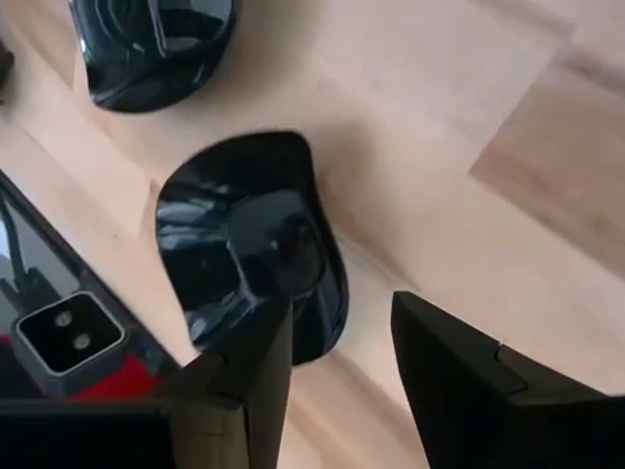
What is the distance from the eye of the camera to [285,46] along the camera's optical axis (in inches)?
5.68

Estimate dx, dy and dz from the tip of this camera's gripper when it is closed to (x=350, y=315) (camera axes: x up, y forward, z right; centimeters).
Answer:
(-1.3, 5.5, 0.5)

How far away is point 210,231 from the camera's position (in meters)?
0.151

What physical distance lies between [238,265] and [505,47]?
106 millimetres

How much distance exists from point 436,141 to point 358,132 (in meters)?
0.026

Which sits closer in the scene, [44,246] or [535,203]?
[535,203]

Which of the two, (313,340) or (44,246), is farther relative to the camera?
(44,246)

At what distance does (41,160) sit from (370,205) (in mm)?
225

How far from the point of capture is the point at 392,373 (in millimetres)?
162

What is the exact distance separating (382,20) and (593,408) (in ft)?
0.379

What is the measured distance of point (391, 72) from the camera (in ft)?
0.418

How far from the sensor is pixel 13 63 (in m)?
0.244

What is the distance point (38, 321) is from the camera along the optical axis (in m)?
0.227

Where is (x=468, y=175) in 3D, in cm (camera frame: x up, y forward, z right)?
(1.7, 12.4, 4.6)

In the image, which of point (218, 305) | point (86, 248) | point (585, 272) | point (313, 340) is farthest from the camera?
point (86, 248)

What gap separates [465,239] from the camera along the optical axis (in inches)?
5.15

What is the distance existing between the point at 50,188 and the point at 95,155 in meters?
0.063

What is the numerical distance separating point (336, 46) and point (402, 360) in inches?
3.84

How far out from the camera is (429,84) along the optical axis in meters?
0.123

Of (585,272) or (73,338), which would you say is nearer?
(585,272)

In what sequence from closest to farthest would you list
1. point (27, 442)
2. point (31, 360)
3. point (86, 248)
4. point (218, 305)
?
point (27, 442), point (218, 305), point (31, 360), point (86, 248)

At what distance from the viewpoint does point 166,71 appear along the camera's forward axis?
148 mm

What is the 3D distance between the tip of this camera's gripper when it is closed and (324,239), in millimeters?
32

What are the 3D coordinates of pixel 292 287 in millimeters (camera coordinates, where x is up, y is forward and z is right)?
(-18, 142, -7)

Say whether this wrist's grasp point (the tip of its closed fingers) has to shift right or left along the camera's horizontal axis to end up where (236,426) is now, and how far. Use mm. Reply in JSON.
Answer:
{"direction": "left", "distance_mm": 19}

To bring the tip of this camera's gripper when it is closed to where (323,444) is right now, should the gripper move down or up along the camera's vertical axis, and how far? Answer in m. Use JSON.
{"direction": "down", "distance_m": 0.080}

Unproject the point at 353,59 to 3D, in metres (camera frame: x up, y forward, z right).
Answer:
(0.055, 0.133, 0.013)
